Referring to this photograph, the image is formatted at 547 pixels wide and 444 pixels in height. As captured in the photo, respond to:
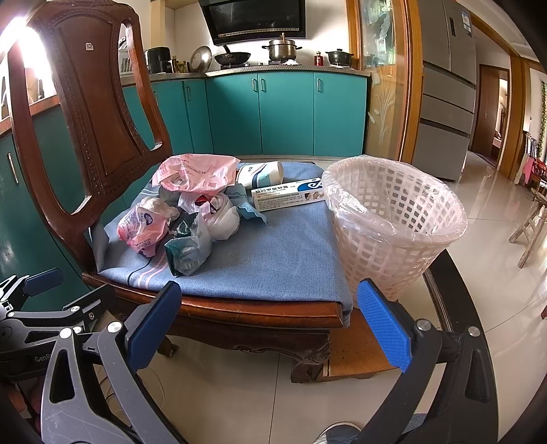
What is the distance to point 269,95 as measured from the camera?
1.39 metres

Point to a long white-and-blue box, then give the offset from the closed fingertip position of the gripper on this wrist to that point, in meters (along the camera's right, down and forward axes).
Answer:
[291, 196], offset (0.034, -0.079, 0.230)

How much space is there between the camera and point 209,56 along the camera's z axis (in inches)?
52.76

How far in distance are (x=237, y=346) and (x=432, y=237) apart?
0.31m

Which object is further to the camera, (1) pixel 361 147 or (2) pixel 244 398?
(1) pixel 361 147

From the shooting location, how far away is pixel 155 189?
0.48 meters

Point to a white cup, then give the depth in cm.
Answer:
(262, 172), 40.2 cm

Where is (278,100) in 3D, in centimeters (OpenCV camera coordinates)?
(5.6, -91.6, 141.0)

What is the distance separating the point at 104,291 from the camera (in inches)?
4.52

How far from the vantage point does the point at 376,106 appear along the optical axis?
3.959 feet

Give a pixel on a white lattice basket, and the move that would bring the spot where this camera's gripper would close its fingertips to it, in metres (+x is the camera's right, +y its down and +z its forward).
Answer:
(393,225), offset (0.150, -0.031, 0.099)

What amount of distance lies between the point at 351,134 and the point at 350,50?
3.065 ft

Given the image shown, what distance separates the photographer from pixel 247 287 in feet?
0.75

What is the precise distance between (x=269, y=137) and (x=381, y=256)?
4.973 feet

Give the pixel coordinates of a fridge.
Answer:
(448, 89)

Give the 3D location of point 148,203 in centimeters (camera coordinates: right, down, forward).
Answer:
(-19.8, -3.0, 29.9)

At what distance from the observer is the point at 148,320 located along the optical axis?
7.1 cm

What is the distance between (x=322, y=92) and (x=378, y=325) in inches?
64.87

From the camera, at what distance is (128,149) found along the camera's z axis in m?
0.37

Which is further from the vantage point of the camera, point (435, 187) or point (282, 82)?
point (282, 82)

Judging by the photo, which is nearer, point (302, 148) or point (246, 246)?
point (246, 246)
